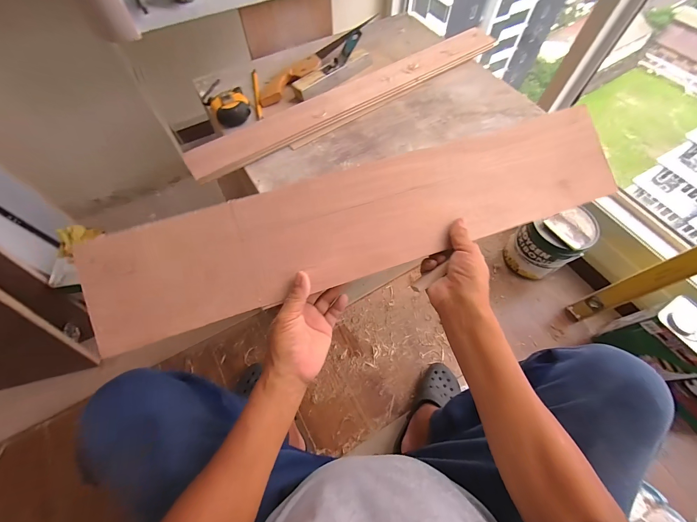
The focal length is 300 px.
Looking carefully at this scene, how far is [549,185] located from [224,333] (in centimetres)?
87.3

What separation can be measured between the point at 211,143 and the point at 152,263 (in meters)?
0.290

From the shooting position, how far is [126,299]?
1.227ft

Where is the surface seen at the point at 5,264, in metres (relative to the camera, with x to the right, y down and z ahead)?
(-0.767, 0.008, 0.675)

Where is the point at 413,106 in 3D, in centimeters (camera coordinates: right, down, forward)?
(13.9, -32.9, 64.6)

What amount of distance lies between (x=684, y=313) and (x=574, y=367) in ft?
1.826

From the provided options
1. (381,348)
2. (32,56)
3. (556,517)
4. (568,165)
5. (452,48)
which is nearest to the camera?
(556,517)

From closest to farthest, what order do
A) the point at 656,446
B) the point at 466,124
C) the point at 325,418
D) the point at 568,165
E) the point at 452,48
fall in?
the point at 656,446 < the point at 568,165 < the point at 466,124 < the point at 452,48 < the point at 325,418

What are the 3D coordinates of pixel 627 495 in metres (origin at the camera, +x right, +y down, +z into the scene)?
(0.339, 0.286, 0.367)

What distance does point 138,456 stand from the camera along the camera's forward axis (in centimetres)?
37.4

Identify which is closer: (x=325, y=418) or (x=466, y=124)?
(x=466, y=124)

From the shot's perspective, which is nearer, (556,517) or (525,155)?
(556,517)

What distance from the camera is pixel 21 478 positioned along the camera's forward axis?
71.5 centimetres

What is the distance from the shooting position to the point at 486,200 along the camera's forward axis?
44.7 centimetres

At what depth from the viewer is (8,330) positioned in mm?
907

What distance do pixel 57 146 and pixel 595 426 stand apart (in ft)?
5.336

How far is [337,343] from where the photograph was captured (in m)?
0.894

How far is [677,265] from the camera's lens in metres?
0.734

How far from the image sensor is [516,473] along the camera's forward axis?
32.5 cm

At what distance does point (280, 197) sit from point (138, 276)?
20.3 centimetres

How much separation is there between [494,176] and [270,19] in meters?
0.666

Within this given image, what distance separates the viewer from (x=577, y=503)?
0.293m

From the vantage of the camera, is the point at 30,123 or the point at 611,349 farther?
the point at 30,123
